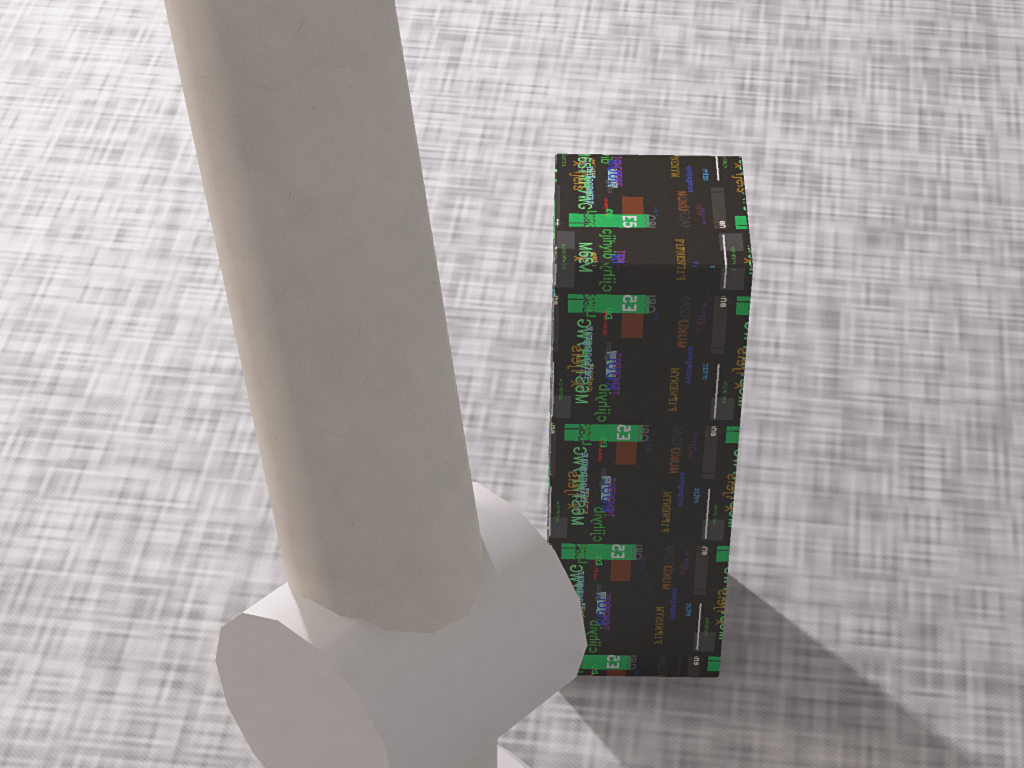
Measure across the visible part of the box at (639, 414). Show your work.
Real size: about 7.3 cm
Edges: (549, 413), (740, 417)
Apparent size = sqrt((740 - 549)^2 + (417 - 413)^2) = 191 px
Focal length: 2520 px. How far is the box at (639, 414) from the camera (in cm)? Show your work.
Depth = focal length * real size / apparent size = 2520 * 7.3 / 191 = 96.3 cm
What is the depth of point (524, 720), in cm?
102.5
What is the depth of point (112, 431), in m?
1.166
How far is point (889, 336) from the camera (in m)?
1.226
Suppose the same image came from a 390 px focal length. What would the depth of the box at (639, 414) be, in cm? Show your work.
Depth = focal length * real size / apparent size = 390 * 7.3 / 191 = 14.9 cm
